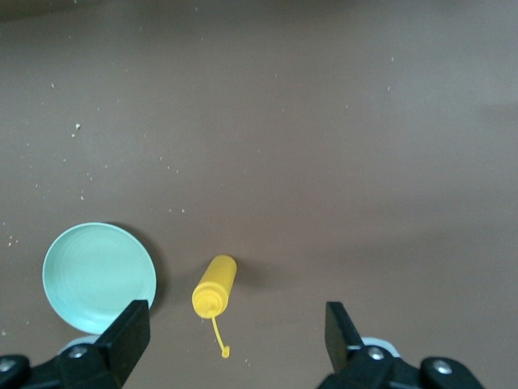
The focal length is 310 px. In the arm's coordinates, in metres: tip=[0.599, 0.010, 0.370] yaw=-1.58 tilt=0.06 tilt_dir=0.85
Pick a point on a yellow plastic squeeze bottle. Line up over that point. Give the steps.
Yellow plastic squeeze bottle: at (211, 295)
Going straight down, the gripper lands at: (263, 214)
Error right in the picture ≈ -0.063 m
Error up in the picture ≈ -0.085 m
Picture right, in the arm's axes = (cos(yaw), sin(yaw)) = (cos(-1.58), sin(-1.58)) = (-0.009, -1.000)
Picture up, in the arm's axes = (-sin(yaw), cos(yaw)) = (1.000, -0.009)
Move = error right * picture right + error up * picture up = -0.063 * (-0.009, -1.000) + (-0.085) * (1.000, -0.009) = (-0.084, 0.064) m
New position = tip + move = (0.599, 0.010) + (-0.084, 0.064) = (0.515, 0.074) m
Distance to move = sqrt((-0.084)^2 + 0.064^2) = 0.106 m
Lined up to begin with (within 0.02 m)? 0.106 >= 0.02, so no
